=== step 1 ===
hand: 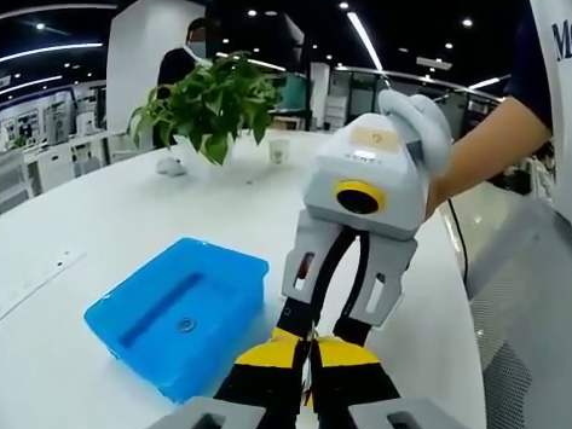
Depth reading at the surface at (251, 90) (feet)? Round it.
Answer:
2 ft
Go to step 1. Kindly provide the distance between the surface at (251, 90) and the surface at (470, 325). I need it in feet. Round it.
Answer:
2 ft
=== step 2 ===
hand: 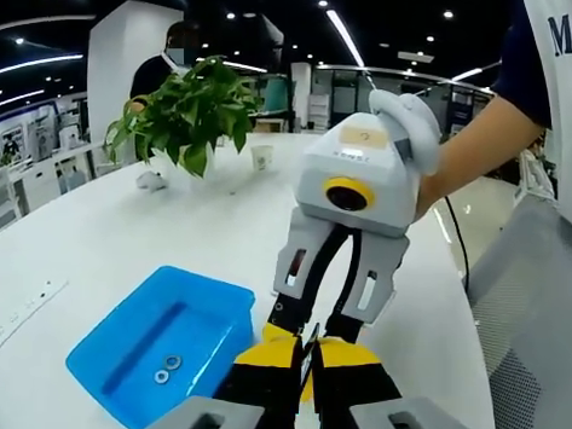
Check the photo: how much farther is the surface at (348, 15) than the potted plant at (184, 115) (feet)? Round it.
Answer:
9 ft
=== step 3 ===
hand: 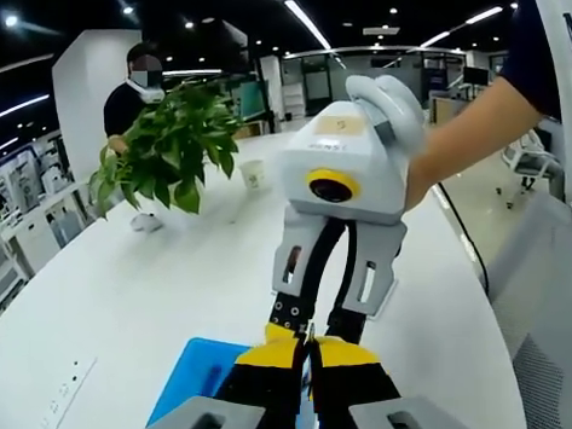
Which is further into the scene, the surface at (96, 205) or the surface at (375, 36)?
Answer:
The surface at (375, 36)
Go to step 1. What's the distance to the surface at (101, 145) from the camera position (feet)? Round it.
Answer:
9 ft
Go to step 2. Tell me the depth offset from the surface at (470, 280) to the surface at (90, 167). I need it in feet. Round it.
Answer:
7 ft
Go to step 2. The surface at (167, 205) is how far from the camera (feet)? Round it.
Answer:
2 ft
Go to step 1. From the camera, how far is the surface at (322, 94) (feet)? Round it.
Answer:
18 ft
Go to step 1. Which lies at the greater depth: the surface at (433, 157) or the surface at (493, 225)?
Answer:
The surface at (493, 225)
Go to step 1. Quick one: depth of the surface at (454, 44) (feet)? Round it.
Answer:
10 ft
